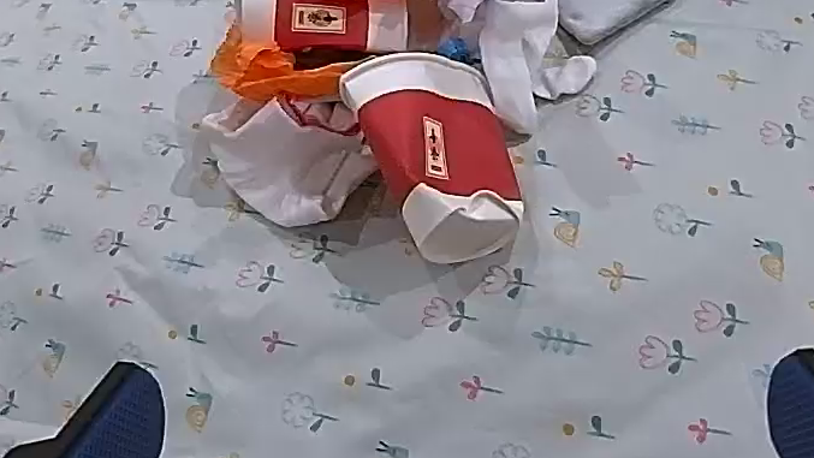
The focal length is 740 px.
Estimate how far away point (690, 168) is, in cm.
35.3
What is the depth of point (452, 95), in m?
0.350
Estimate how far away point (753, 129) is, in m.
0.360
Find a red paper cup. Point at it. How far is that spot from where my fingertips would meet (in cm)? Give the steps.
Where the fingertips would meet: pixel (458, 336), depth ≈ 13.1 cm
Red paper cup: pixel (433, 130), depth ≈ 33.5 cm
Forward = object depth − fingertip depth = 33.5 − 13.1 = 20.4 cm
Right of the fingertips ≈ -1.1 cm
Down from the fingertips ≈ -4.1 cm
Straight-line distance = √(forward² + right² + down²) = √(20.4² + (-1.1)² + (-4.1)²) = 20.8 cm
